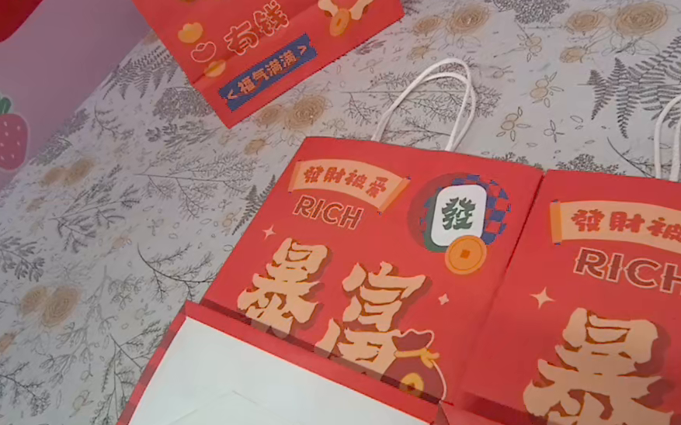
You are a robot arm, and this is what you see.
Q1. Determine the distance from the spot at pixel [273, 174] to the spot at pixel [662, 281]. Give it in centimetres. Leave out the unit.
A1. 31.1

Q2. distance from camera to the spot at pixel [145, 222]? Give it in centimetres. Leave out the unit.
A2. 49.8

Q3. Estimate depth: the spot at pixel [273, 174]. Give it in centimetres. Leave out the unit.
A3. 46.3

